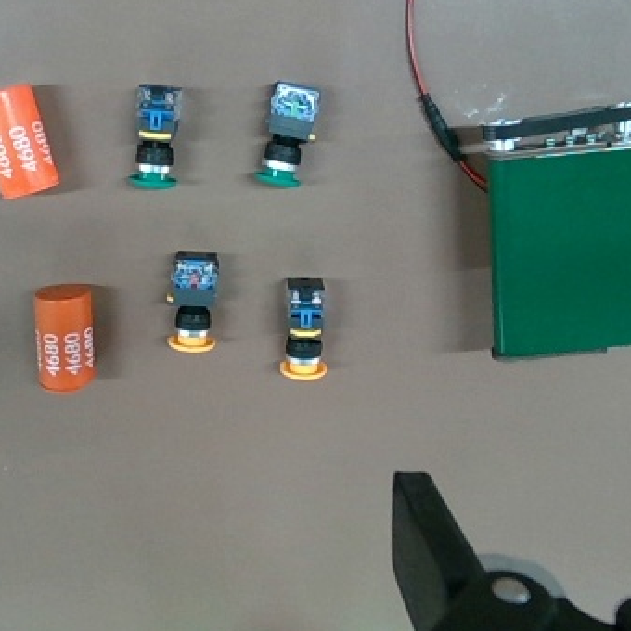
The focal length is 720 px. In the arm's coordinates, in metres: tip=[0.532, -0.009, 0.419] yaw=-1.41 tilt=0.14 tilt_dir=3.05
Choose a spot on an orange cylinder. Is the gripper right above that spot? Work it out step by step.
Orange cylinder: at (15, 145)
Where the gripper would land: (236, 177)
Error right in the image ~ -0.164 m
Error up in the image ~ 0.033 m
Image right, in the arm's axes = (cos(yaw), sin(yaw)) = (cos(-1.41), sin(-1.41)) = (0.160, -0.987)
Image up, in the arm's axes = (-sin(yaw), cos(yaw)) = (0.987, 0.160)
Move = error right * image right + error up * image up = -0.164 * (0.160, -0.987) + 0.033 * (0.987, 0.160) = (0.006, 0.167) m
New position = tip + move = (0.532, -0.009) + (0.006, 0.167) = (0.538, 0.158) m
Distance to move = sqrt(0.006**2 + 0.167**2) = 0.167 m
Lined up (within 0.02 m)? 0.167 >= 0.02, so no
